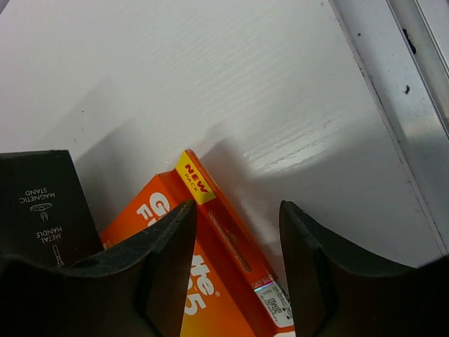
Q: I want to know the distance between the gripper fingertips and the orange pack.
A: 0.049 m
